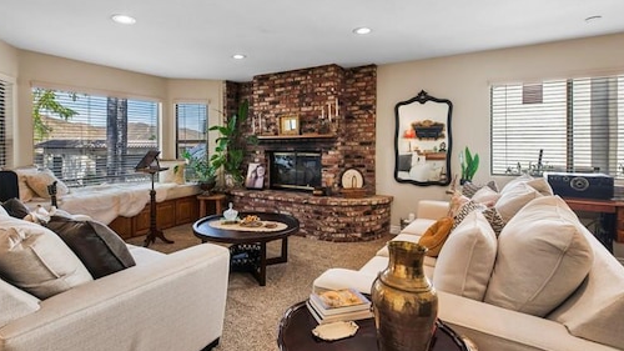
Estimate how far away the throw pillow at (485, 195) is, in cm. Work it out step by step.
Opposite edges: (476, 191), (496, 203)
Real size: about 18.9 cm
Apparent size = sqrt((496 - 476)^2 + (203 - 191)^2) = 23 px
Focal length: about 340 px
Distance from the camera = focal length * real size / apparent size = 340 * 18.9 / 23 = 279.4 cm
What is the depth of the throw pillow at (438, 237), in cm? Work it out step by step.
Opposite edges: (448, 216), (426, 255)
Real size: about 28.2 cm
Apparent size = sqrt((448 - 426)^2 + (255 - 216)^2) = 45 px
Distance from the camera = focal length * real size / apparent size = 340 * 28.2 / 45 = 213.1 cm
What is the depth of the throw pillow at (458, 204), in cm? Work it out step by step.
Opposite edges: (465, 196), (448, 215)
Real size: about 22.3 cm
Apparent size = sqrt((465 - 448)^2 + (215 - 196)^2) = 25 px
Distance from the camera = focal length * real size / apparent size = 340 * 22.3 / 25 = 303.3 cm
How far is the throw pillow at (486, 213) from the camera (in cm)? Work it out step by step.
Opposite edges: (454, 216), (505, 223)
Real size: about 30.7 cm
Apparent size = sqrt((505 - 454)^2 + (223 - 216)^2) = 51 px
Distance from the camera = focal length * real size / apparent size = 340 * 30.7 / 51 = 204.7 cm
